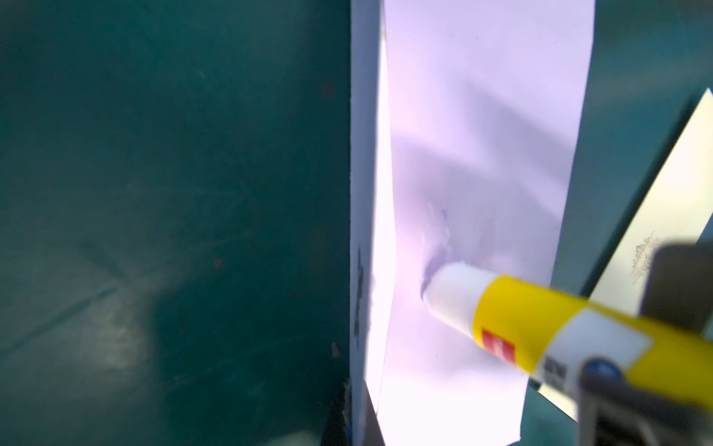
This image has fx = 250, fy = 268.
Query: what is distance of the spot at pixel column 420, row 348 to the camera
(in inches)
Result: 4.1
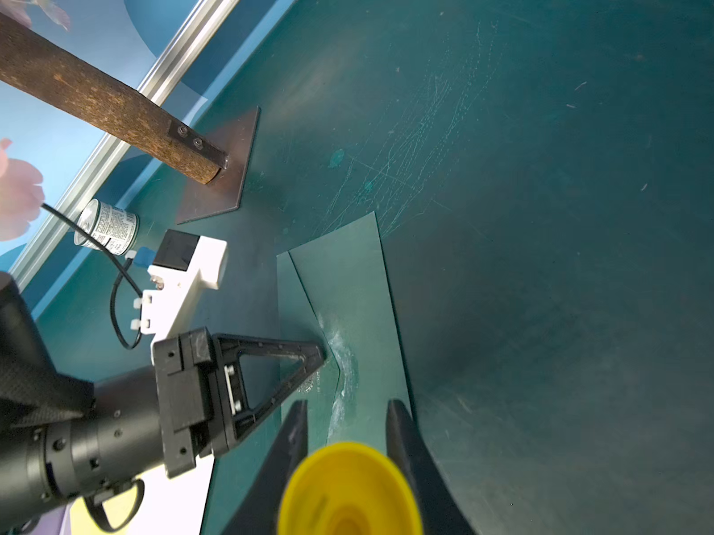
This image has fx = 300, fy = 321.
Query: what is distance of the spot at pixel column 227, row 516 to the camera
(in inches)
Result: 9.9
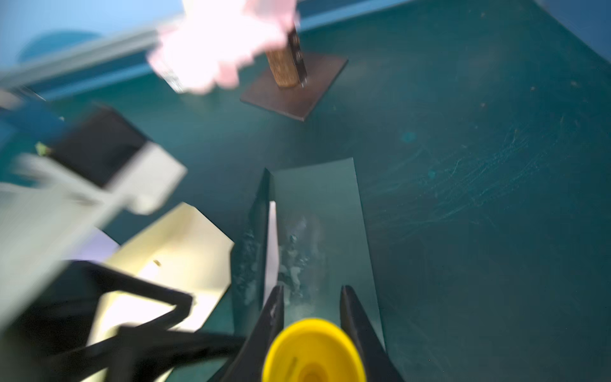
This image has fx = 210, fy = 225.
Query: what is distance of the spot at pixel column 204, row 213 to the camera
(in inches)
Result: 11.6
